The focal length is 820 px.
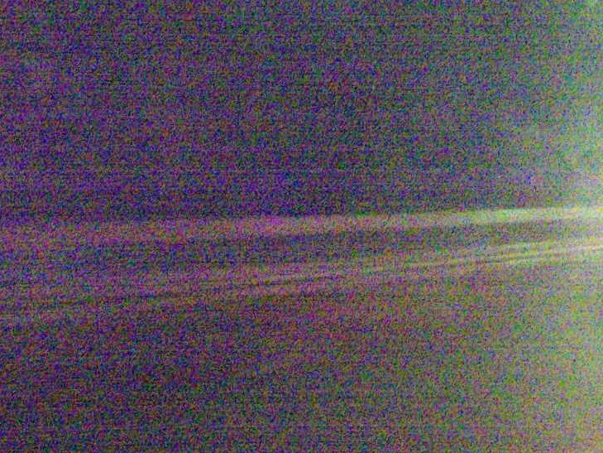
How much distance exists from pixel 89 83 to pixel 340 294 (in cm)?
1044

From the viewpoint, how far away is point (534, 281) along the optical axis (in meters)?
10.3

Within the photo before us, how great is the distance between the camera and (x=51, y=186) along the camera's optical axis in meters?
14.4

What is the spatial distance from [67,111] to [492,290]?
9.43m

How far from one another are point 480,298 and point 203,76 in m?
6.80

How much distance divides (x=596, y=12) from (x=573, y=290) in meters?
64.5

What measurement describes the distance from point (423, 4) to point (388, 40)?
4.09 m

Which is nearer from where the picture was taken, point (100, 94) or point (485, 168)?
point (100, 94)

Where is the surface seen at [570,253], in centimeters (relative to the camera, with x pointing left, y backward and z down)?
(-357, -1065, 36)

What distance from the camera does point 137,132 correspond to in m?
16.0

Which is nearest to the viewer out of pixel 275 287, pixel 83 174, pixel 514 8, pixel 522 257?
pixel 275 287

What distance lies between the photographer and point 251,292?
7.65m

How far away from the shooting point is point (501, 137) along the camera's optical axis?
20127mm

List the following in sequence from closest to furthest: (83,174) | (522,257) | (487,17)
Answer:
(522,257) → (83,174) → (487,17)

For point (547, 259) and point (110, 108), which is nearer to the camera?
point (547, 259)

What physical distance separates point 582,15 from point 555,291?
5266 centimetres

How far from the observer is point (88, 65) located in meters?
14.8

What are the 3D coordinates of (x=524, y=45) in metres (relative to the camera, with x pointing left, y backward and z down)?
(-16.88, -60.04, -13.07)

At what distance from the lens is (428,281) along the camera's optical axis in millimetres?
10253

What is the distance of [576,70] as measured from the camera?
58.8 metres

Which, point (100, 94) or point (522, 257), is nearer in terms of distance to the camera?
point (522, 257)

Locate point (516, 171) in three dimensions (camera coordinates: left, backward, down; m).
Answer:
(-5.36, -20.00, -1.30)

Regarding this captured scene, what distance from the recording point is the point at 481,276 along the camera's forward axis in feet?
32.5
